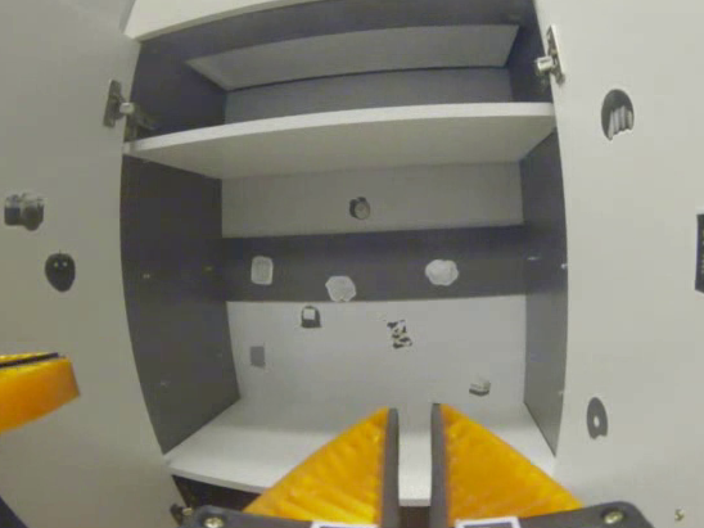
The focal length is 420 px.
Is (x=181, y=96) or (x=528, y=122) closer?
(x=528, y=122)

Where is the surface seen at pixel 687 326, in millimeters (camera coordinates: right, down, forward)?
(168, 41, 156)

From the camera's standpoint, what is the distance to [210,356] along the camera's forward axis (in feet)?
2.196

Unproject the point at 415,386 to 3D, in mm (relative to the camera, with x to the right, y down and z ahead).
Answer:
(108, 248, 698)

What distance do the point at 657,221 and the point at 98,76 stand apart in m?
0.567

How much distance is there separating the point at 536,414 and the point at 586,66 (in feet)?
1.864

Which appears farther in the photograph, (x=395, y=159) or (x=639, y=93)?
(x=395, y=159)

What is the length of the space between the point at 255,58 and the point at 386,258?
1.394 feet

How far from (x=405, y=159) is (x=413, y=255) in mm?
177

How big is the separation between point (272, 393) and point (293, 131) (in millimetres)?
544

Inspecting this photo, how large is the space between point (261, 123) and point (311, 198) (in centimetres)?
26.0

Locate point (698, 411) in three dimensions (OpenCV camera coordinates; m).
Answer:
(0.167, 0.089, 0.139)

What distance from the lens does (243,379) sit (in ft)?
2.435

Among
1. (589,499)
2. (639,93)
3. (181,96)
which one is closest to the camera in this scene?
(639,93)

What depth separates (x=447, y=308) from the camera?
672 mm

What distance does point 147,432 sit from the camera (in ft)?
1.549

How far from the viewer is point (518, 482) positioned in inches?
3.45

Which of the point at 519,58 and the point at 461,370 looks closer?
the point at 519,58

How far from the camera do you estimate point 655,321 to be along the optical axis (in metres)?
0.193

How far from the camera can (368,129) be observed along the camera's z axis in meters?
0.428

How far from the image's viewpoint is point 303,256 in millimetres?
693

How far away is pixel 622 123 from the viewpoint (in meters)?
0.212

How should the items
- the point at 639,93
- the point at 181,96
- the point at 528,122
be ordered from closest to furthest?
the point at 639,93, the point at 528,122, the point at 181,96
